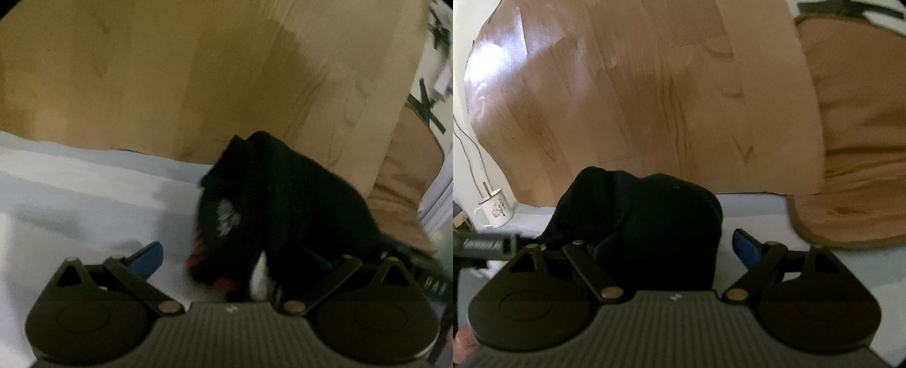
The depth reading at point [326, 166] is 33.9 centimetres.
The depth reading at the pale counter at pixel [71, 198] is 17.4 centimetres.
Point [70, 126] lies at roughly 24.5 centimetres from the camera.
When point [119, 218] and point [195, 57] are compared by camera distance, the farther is point [195, 57].
